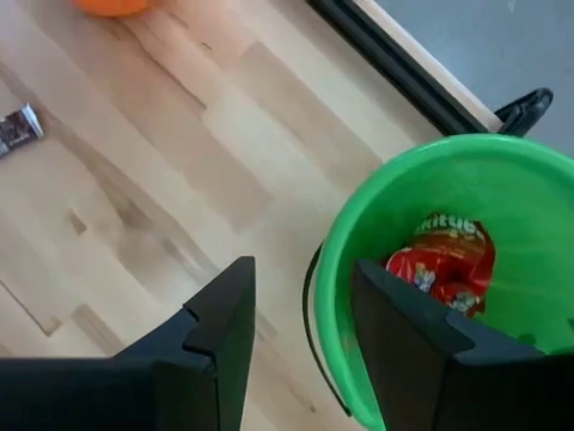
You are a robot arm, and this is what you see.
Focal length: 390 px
**What is the Euclidean distance from the gripper fingertips to the red packet at column 446, row 258?**
18.2 centimeters

**Align with the green bucket at column 547, row 252: left or right?**
right

**Ignoring left-right and up-down, how far ahead of the fingers along the gripper's axis is the green bucket at column 547, row 252?**
12.0 centimeters

